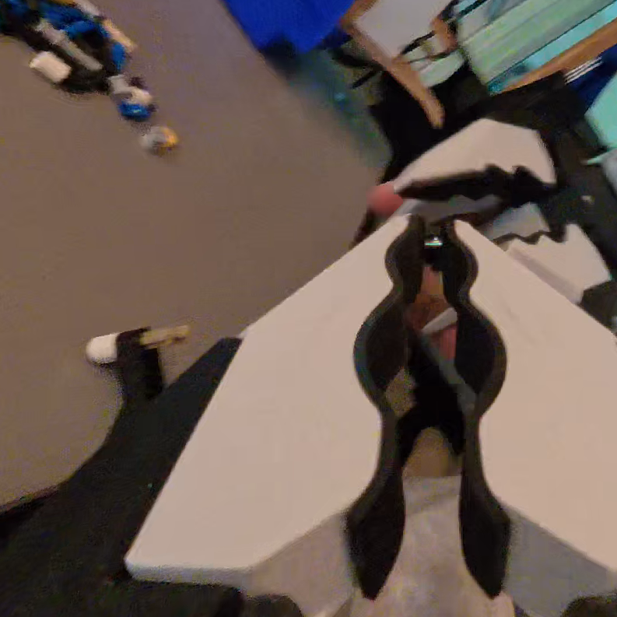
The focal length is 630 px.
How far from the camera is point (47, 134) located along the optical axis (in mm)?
222

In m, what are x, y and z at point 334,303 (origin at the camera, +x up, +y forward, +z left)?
(0.001, 0.104, -0.005)

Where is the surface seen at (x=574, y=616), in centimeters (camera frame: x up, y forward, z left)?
(-2.9, 5.7, -2.6)

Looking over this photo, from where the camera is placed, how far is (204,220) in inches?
10.78

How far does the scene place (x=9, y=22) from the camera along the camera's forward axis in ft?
0.752

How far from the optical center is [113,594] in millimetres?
69

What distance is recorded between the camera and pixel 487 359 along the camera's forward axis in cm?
9.5

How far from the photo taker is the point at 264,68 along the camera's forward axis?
0.439m

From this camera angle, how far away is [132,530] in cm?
7.5

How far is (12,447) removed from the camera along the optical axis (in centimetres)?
15.9

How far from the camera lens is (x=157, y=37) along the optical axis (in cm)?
32.5
